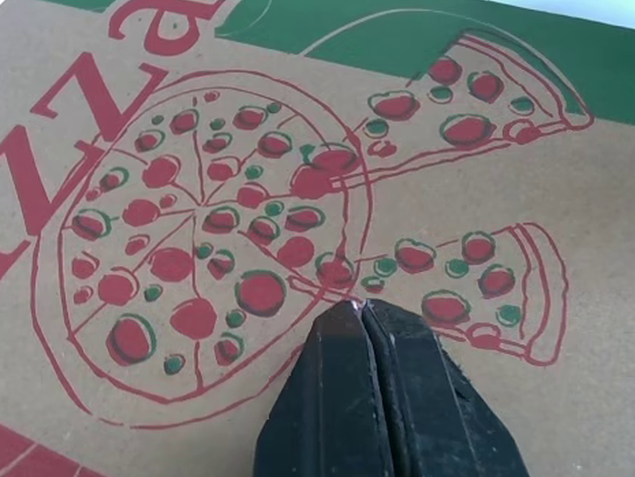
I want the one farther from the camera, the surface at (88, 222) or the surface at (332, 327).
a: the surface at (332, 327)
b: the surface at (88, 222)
b
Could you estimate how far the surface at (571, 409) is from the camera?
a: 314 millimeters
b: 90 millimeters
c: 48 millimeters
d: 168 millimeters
b
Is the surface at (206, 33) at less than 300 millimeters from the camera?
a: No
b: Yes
b
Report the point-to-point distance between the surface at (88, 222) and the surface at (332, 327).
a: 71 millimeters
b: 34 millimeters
a
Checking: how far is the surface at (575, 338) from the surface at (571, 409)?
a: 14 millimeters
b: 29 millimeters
a
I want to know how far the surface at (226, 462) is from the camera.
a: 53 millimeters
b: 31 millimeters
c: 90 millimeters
c
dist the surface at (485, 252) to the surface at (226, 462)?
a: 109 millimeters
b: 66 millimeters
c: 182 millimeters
b
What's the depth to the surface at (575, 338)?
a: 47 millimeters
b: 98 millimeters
b
